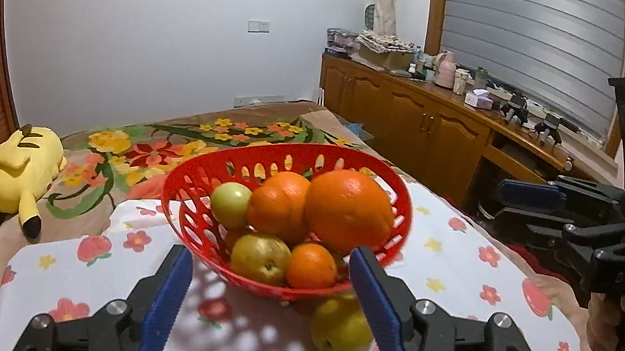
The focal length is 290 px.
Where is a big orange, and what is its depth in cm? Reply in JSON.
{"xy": [348, 209], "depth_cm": 23.4}
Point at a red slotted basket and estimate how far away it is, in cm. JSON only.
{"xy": [190, 182], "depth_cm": 30.6}
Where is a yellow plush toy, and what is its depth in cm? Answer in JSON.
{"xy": [28, 161], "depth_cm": 62.9}
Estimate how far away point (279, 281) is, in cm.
23.6
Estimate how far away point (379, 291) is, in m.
0.081
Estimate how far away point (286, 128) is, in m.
1.325
